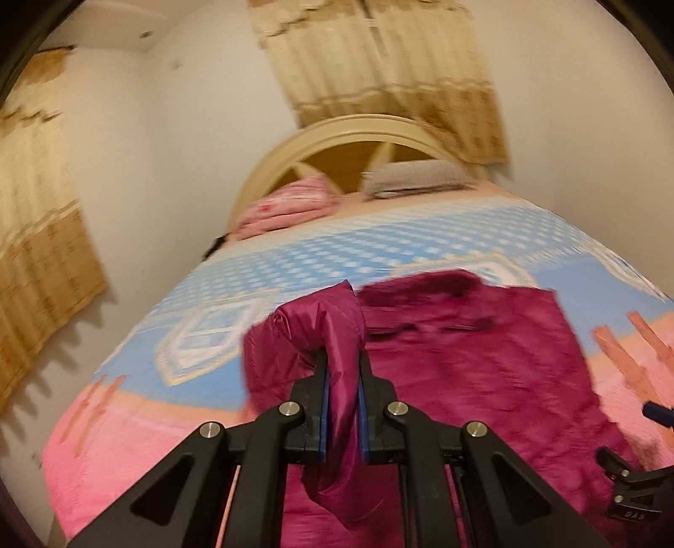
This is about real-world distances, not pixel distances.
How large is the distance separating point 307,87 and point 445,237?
143.2cm

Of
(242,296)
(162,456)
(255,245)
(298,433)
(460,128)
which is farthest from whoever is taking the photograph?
(460,128)

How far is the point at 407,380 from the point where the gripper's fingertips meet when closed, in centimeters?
20.4

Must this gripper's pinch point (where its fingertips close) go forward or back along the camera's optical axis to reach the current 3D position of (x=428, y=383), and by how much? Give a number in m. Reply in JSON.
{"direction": "forward", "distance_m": 0.155}

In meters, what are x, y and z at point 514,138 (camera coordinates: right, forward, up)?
(1.239, 1.281, 1.067)

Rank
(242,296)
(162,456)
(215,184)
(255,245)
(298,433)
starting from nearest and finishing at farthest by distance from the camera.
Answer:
(298,433), (162,456), (242,296), (255,245), (215,184)

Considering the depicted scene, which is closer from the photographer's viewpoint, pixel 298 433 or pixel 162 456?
pixel 298 433

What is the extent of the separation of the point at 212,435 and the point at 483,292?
0.412 meters

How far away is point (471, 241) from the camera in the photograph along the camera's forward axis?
2.137 feet

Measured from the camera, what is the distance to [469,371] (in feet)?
0.921

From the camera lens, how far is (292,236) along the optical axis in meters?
1.107

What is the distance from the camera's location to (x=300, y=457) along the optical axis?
0.194 feet

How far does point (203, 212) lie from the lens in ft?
6.039

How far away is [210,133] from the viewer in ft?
5.010

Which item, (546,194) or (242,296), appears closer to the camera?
(242,296)

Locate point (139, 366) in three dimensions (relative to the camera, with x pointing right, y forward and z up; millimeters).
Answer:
(-511, 496, -196)

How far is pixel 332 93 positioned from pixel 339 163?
1.670ft

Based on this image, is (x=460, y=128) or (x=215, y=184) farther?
(x=215, y=184)

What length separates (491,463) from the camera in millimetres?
44

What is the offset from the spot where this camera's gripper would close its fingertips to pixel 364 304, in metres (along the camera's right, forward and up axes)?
(0.040, 0.282, 0.011)

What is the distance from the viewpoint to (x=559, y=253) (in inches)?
18.94

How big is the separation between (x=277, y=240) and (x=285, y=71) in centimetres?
125.0

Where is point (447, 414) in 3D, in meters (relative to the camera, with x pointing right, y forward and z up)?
(0.119, 0.243, -0.135)

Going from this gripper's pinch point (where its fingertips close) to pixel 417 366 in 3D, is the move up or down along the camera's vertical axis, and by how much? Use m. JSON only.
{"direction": "down", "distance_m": 0.064}

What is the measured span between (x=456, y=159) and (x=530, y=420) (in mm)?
1663

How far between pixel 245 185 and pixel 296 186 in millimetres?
457

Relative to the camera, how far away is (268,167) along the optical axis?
1.613 m
